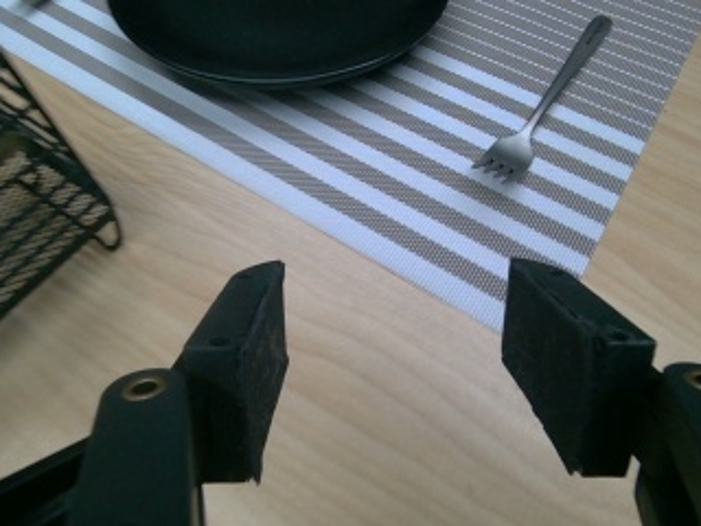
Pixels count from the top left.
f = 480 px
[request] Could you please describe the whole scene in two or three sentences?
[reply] A light wooden table is seen from above, with a grey and white striped placemat holding a dark plate and a metal fork. A black wire basket is partly visible at the left edge. Two black gripper jaws reach in from the bottom corners.
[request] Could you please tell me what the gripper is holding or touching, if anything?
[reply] The gripper is open and isn't holding anything.
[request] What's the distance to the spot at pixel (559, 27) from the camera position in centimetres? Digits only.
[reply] 31.0
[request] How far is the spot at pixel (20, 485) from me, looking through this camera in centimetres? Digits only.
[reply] 6.2
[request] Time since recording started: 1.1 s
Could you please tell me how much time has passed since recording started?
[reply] 1.1 s
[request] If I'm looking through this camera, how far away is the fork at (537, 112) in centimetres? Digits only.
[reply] 26.9
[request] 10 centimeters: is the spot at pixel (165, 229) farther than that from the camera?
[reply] yes
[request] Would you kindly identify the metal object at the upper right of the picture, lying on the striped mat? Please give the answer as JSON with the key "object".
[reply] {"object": "fork"}
